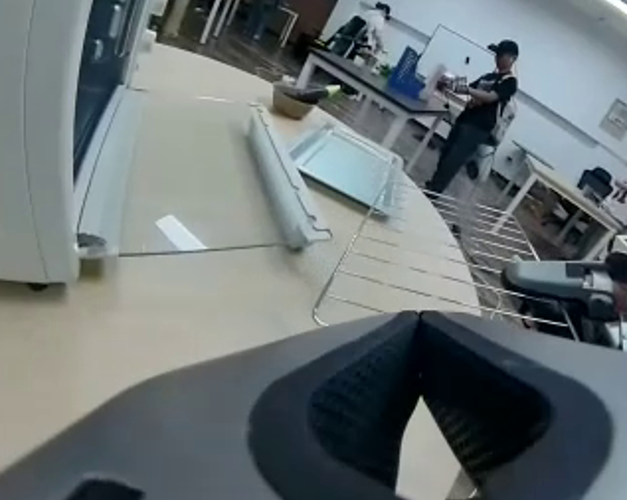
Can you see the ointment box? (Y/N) N
